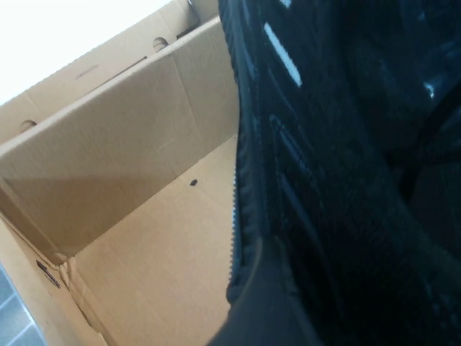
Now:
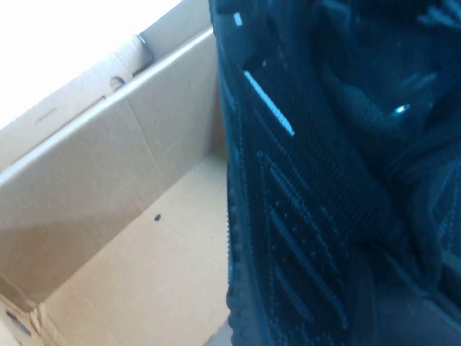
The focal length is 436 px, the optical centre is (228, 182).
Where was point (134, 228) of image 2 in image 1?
[169, 192]
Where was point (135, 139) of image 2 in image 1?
[178, 99]
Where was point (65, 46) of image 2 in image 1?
[110, 1]
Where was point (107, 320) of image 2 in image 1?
[137, 281]
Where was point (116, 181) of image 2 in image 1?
[155, 141]
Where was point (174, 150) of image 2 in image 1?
[216, 114]
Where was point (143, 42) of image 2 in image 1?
[190, 3]
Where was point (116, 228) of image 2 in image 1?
[151, 189]
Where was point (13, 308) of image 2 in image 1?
[43, 259]
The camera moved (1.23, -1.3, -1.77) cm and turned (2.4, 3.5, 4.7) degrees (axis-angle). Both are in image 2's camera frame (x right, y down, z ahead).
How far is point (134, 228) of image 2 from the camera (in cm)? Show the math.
In image 1: (169, 192)
Lens distortion: small
With the camera's turn undone = (169, 192) rotated by (-2.4, -3.5, -4.7) degrees = (143, 216)
Disparity in y = 216 - 228 = -12 px
Pixels from centre = 216 - 182 = 34 px
Depth = (focal length * move down - pixels from centre * move ahead) / disparity = (436 * (-1.3) - 34 * (-1.77)) / (-12) = (-566.8 - (-60.18)) / (-12) = -506.62 / (-12) = 42.2 cm
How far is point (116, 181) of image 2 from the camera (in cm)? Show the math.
In image 1: (155, 141)
Lens distortion: small
With the camera's turn undone = (155, 141) rotated by (-2.4, -3.5, -4.7) degrees = (125, 166)
Disparity in y = 166 - 181 = -15 px
Pixels from centre = 166 - 182 = -16 px
Depth = (focal length * move down - pixels from centre * move ahead) / disparity = (436 * (-1.3) - (-16) * (-1.77)) / (-15) = (-566.8 - 28.32) / (-15) = -595.12 / (-15) = 39.7 cm
